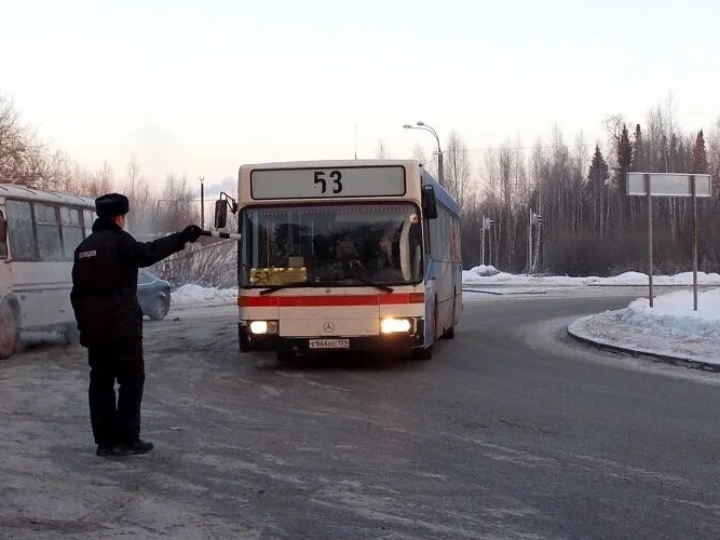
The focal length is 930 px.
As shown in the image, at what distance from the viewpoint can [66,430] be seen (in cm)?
863

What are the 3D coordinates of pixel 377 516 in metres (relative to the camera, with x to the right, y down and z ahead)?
(0.10, 1.49, 5.61)

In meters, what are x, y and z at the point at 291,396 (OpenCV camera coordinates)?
(-0.79, 1.48, 10.77)

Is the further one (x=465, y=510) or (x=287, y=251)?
(x=287, y=251)

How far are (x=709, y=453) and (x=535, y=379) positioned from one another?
4900mm

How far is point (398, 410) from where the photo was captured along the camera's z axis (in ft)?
31.8

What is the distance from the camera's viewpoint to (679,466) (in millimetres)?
7059

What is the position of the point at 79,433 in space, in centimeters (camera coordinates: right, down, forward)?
(-256, 149, 845)

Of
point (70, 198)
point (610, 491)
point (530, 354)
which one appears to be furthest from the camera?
point (70, 198)

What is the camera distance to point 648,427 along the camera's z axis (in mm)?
8789

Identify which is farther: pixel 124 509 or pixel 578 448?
pixel 578 448

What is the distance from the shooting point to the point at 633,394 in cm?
1098

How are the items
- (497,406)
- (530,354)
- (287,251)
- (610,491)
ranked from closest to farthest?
(610,491), (497,406), (287,251), (530,354)

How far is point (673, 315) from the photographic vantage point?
17.6 meters

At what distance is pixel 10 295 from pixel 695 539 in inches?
520

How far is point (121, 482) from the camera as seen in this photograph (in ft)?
21.3

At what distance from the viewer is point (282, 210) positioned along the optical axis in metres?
12.9

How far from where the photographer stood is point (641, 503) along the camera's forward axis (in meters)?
5.94

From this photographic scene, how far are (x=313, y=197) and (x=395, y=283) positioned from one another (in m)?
1.67

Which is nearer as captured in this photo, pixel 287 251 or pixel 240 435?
pixel 240 435

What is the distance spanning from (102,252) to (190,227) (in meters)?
0.72

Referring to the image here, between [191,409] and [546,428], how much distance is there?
373 cm

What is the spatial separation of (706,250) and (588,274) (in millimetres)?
9008
